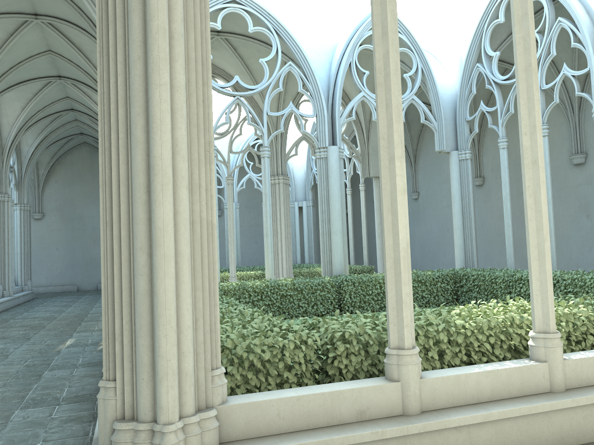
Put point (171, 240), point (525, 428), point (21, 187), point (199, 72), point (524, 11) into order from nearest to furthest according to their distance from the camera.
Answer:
point (171, 240) < point (199, 72) < point (525, 428) < point (524, 11) < point (21, 187)

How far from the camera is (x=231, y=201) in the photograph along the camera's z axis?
16573mm

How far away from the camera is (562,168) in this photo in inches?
627

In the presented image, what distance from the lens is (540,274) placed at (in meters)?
4.06

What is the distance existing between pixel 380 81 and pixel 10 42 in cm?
1324

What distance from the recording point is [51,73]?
16917mm

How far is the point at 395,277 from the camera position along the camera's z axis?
3668 mm

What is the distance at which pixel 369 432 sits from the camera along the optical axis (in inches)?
129

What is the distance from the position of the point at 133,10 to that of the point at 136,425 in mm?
2426

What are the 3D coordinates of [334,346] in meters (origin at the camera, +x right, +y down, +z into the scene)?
(0.29, 0.95, 3.93)

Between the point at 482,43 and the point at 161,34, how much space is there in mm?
11839

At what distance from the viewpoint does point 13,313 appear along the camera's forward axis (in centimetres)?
1601

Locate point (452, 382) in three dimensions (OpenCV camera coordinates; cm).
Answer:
(112, 115, 370)

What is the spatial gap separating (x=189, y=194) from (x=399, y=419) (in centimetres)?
205

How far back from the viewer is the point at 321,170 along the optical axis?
12639mm

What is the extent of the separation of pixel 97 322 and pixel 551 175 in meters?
14.1

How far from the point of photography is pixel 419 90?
1783 centimetres

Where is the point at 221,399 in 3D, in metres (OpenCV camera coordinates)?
(-0.47, 1.11, 3.22)

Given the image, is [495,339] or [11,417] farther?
[11,417]

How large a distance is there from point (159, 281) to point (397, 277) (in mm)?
1669

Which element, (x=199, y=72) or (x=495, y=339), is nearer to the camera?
(x=199, y=72)

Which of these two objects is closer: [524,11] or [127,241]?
[127,241]

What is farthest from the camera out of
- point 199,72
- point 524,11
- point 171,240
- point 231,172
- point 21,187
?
point 21,187
